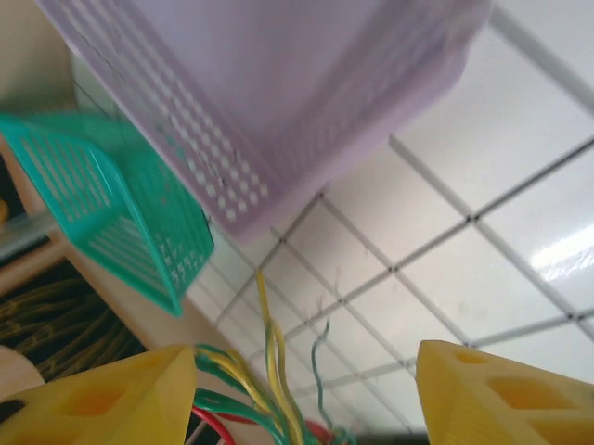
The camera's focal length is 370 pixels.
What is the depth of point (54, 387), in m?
0.068
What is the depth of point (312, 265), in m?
0.426
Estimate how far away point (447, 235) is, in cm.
29.0
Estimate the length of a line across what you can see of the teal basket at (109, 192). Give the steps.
Real size ≈ 31.6 cm
Opposite edges: (45, 114), (187, 286)
Size in the image = sqrt((187 - 45)^2 + (286 - 114)^2) = 223 px
